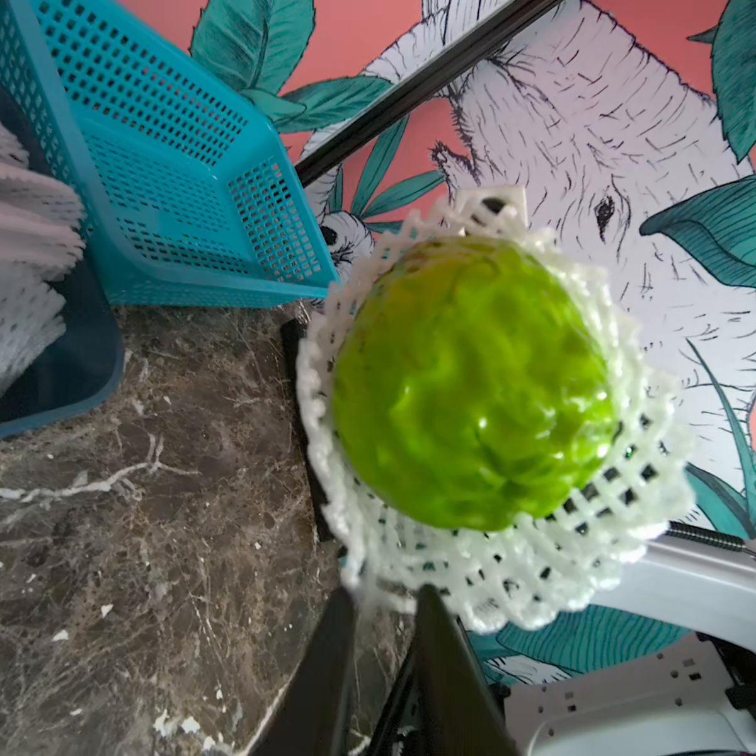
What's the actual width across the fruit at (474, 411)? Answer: 2.4 inches
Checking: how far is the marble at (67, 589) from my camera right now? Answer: 10.5 inches
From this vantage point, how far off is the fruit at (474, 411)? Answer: 3.4 inches
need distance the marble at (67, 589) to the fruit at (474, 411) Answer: 12.1 inches
